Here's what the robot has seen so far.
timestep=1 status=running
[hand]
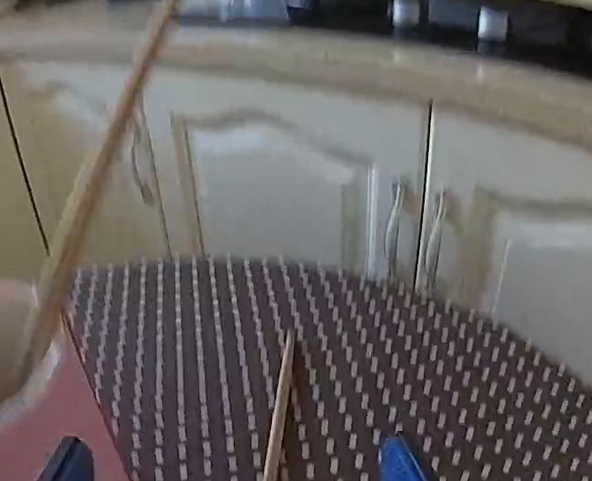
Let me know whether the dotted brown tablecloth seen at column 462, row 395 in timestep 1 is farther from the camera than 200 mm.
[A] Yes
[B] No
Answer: A
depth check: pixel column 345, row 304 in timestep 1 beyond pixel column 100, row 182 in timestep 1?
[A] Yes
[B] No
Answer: A
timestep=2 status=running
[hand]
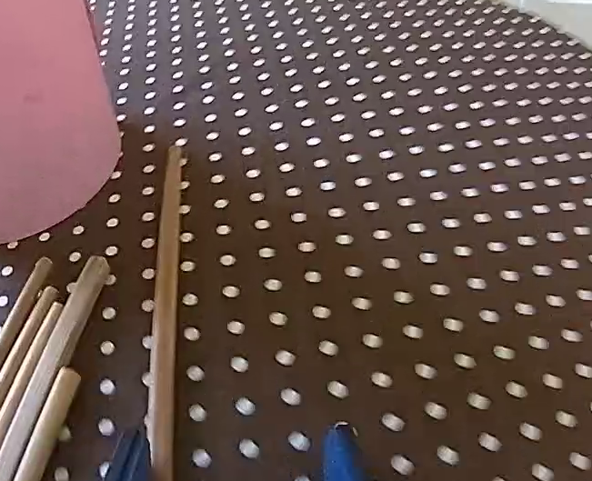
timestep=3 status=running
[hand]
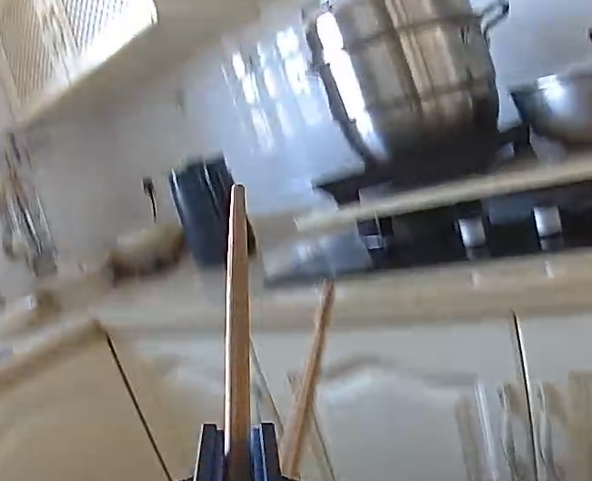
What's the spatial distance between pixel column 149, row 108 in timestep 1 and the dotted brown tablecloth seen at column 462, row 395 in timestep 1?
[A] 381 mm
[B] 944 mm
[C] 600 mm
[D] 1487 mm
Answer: C
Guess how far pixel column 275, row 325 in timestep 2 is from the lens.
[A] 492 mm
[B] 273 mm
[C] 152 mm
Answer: C
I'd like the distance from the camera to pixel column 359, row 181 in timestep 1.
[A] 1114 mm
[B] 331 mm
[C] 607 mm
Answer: C
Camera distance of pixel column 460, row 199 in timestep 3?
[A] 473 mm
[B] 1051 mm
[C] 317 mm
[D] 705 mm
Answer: D
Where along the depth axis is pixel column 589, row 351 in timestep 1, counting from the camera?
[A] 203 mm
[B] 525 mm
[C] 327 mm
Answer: B
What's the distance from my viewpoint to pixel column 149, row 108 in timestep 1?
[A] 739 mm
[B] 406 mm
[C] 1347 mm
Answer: A
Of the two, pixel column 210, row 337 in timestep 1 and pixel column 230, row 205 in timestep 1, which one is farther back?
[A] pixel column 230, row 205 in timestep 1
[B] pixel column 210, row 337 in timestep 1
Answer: A
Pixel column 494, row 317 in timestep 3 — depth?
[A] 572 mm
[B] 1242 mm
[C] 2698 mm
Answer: A
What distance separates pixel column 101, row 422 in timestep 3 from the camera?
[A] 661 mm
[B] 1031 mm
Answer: B
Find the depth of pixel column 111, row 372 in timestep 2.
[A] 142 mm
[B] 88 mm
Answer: A
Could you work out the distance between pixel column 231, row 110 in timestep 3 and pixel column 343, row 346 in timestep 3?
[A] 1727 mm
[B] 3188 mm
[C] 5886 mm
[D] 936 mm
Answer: D
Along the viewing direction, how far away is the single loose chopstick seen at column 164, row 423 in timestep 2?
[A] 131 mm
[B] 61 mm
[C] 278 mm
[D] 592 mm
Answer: A
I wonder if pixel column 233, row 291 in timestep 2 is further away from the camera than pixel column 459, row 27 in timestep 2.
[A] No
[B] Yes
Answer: A
